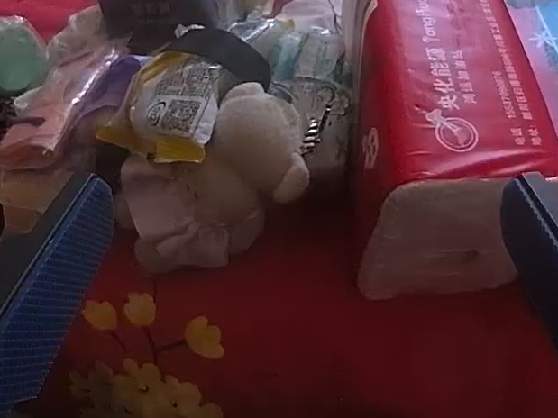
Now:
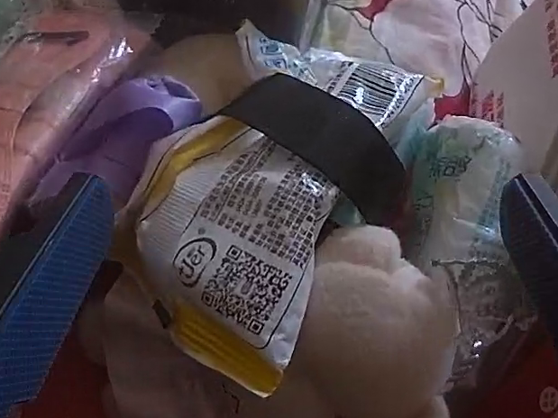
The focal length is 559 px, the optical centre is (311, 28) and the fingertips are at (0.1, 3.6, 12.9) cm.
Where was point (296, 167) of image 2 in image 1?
[199, 60]
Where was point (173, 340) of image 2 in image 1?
[156, 167]
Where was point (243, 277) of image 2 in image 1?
[178, 109]
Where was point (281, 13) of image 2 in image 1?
[200, 17]
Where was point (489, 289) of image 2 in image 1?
[324, 98]
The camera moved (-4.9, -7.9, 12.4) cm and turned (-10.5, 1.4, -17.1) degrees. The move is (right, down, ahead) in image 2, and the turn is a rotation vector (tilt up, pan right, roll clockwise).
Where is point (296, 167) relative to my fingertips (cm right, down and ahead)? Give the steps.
In image 1: (199, 60)
Lens distortion: small
With the camera's turn undone = (199, 60) rotated by (10.5, -1.4, 17.1) degrees = (194, -79)
Disparity in y = -79 − 167 = -246 px
Pixels from centre = -79 − 28 = -107 px
Depth = (focal length × move down − pixels from centre × move ahead) ÷ disparity = (559 × (-7.9) − (-107) × 12.4) ÷ (-246) = (-4416.1 − (-1326.8)) ÷ (-246) = -3089.3 ÷ (-246) = 12.6 cm
Right of the camera = (x − centre x) × depth ÷ focal length = (296 − 311) × 12.6 ÷ 559 = -0.3 cm
Down from the camera = (y − centre y) × depth ÷ focal length = (167 − 28) × 12.6 ÷ 559 = 3.1 cm
From the fingertips = (right, down, depth) − fingertips = (-0.3, 3.1, 12.6) − (0.1, 3.6, 12.9) = (-0.4, -0.5, -0.3) cm
Between the fingers? yes
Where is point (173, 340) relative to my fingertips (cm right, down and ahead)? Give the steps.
In image 1: (156, 167)
Lens distortion: too large to triangulate
Depth by eye ≈ 11.1 cm
Right of the camera ≈ -3.2 cm
Down from the camera ≈ 7.2 cm
From the fingertips = (right, down, depth) − fingertips = (-3.2, 7.2, 11.1) − (0.1, 3.6, 12.9) = (-3.3, 3.6, -1.8) cm
Between the fingers? no
